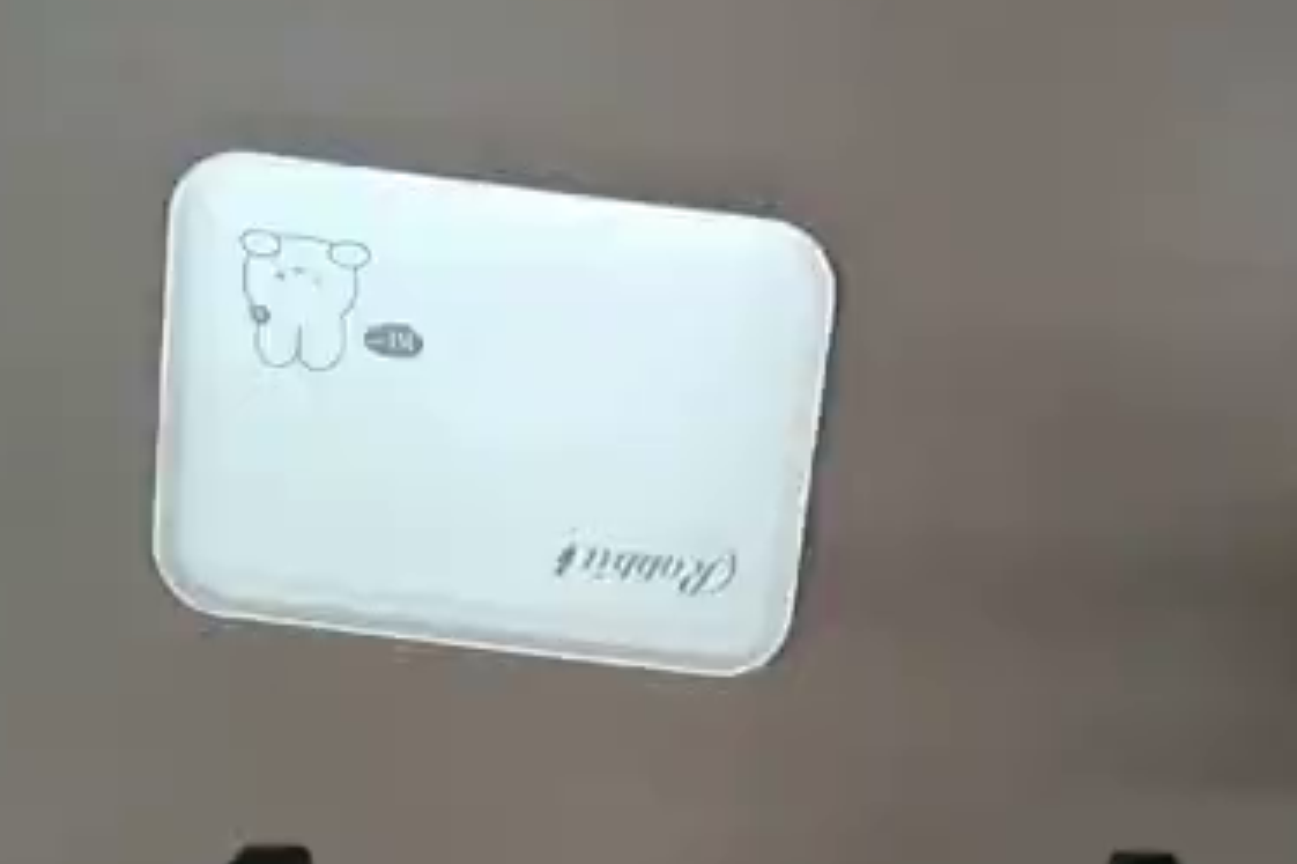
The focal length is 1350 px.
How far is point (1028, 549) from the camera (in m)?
0.66
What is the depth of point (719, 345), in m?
0.64
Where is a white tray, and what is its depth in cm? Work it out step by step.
Position in the image: (511, 418)
Edges: (164, 376), (811, 456)
Size in pixels = √((811 − 164)² + (456 − 376)²) = 652 px
Real size ≈ 31.0 cm
Distance from the camera = focal length × real size / size in pixels = 1350 × 31.0 / 652 = 64.2 cm
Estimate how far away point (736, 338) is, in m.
0.64
